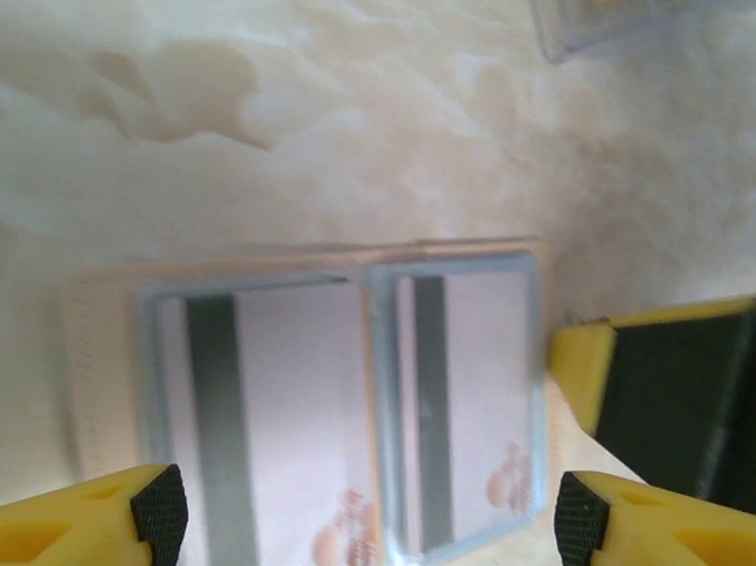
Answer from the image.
pre-approach end effector alignment for the flat tan card holder near column 96, row 378: 7 cm left; 0 cm up
forward distance from fingertips along the approach axis to the flat tan card holder near column 96, row 378: 3 cm
